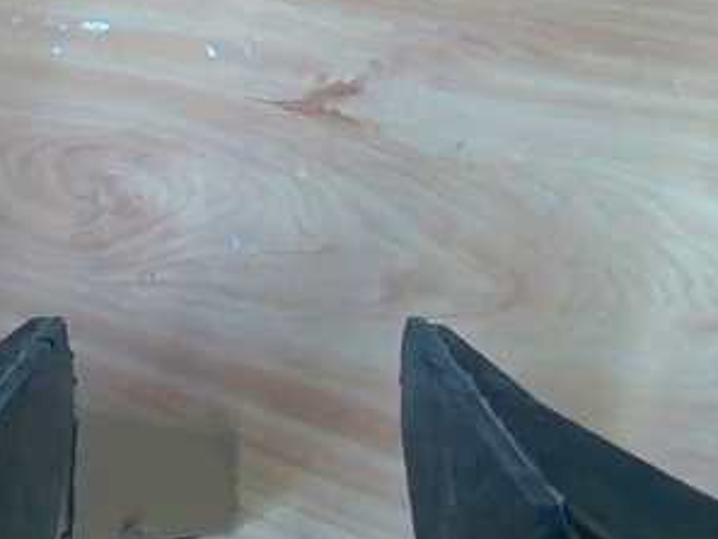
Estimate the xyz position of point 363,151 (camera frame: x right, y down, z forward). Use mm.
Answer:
(1, -30, 267)

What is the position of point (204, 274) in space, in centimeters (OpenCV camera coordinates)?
(-4.2, 0.1, 27.3)

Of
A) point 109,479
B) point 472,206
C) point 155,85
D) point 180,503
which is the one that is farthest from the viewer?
point 155,85

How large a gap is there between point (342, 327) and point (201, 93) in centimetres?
7.5

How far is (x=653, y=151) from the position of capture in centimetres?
25.1

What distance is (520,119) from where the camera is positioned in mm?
259

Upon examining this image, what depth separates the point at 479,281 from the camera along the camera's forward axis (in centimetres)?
25.7

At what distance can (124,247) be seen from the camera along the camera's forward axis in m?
0.28

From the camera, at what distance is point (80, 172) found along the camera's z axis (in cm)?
28.5

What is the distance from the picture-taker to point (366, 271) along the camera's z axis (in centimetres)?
26.3

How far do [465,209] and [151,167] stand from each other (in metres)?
0.09

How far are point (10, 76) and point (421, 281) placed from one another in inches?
5.37

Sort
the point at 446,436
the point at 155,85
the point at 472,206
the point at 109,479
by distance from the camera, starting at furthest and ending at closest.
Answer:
the point at 155,85 > the point at 472,206 > the point at 109,479 > the point at 446,436

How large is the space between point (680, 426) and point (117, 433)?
12.5 cm

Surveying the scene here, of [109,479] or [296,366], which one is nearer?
[109,479]

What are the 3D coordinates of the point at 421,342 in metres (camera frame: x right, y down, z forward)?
(0.008, 0.009, 0.138)

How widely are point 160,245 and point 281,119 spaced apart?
0.05 meters

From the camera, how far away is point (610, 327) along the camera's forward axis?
0.25 metres

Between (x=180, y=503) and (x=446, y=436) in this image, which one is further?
(x=180, y=503)

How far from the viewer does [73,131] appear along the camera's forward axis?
288 millimetres

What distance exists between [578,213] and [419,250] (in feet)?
0.13

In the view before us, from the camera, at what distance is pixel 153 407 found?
0.893 feet

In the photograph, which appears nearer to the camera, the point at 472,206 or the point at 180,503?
the point at 180,503
